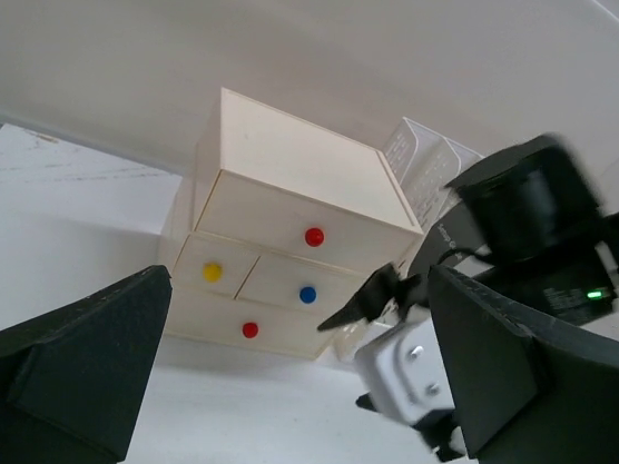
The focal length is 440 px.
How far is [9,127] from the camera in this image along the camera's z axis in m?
0.633

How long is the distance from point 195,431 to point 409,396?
314 mm

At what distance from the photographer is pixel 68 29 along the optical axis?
1.961 ft

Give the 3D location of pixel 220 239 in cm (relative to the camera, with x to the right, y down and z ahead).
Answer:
(-8.6, 0.8, 42.4)

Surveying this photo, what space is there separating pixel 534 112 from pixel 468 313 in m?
0.838

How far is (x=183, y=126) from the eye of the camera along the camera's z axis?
28.18 inches

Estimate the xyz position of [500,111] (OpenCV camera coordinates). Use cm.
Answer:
(35.4, -22.3, 79.7)

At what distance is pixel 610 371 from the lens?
0.189 ft

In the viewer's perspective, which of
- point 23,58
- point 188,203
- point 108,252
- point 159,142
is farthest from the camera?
point 159,142

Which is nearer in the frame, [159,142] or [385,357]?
[385,357]

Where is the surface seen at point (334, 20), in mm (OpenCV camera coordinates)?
(38, -317, 646)

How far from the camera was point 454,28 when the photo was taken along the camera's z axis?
2.238 feet

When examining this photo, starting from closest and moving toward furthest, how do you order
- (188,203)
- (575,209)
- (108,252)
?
(575,209)
(188,203)
(108,252)

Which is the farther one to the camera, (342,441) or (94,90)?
(94,90)

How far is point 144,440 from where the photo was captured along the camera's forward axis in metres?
0.413

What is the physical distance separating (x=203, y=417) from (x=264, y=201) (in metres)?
0.240

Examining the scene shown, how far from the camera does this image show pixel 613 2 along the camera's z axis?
2.292 ft

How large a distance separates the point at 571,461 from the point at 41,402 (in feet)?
0.303

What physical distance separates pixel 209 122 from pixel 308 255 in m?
0.188

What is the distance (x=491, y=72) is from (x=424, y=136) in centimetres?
19.8

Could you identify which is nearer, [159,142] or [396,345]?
[396,345]

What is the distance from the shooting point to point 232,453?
444 millimetres

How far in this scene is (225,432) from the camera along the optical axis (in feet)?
1.501
